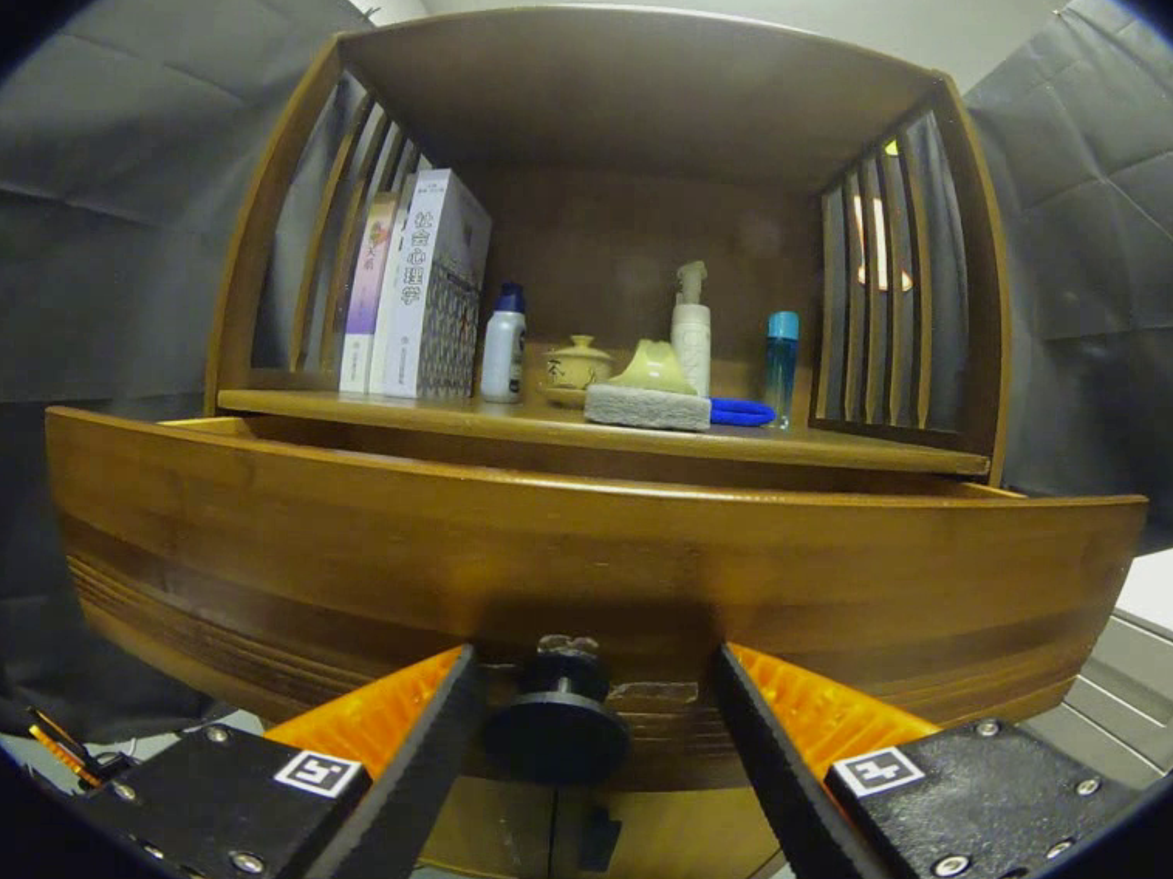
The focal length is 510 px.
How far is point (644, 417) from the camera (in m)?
0.28
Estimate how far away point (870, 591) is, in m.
0.14
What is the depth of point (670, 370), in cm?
29.2
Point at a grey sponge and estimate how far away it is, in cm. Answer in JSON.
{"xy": [622, 406], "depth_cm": 28.4}
